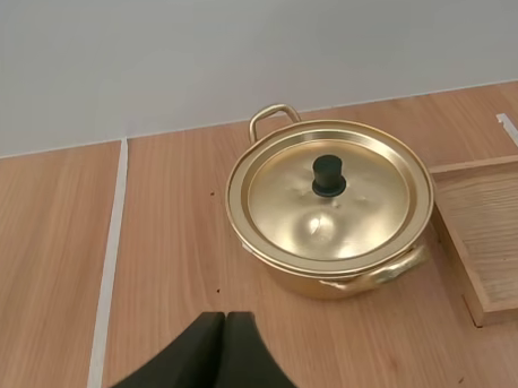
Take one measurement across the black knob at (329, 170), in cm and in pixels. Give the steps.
Real size: about 3.3 cm
Opposite edges: (329, 155), (329, 196)
Apparent size = 196 - 155 = 41 px
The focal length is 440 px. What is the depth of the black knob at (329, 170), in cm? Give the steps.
Distance from the camera = focal length * real size / apparent size = 440 * 3.3 / 41 = 35.4 cm
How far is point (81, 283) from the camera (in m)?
0.418
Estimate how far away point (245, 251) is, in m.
0.424
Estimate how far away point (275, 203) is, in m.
0.364
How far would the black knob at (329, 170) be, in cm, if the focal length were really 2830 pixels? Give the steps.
Distance from the camera = focal length * real size / apparent size = 2830 * 3.3 / 41 = 227.8 cm
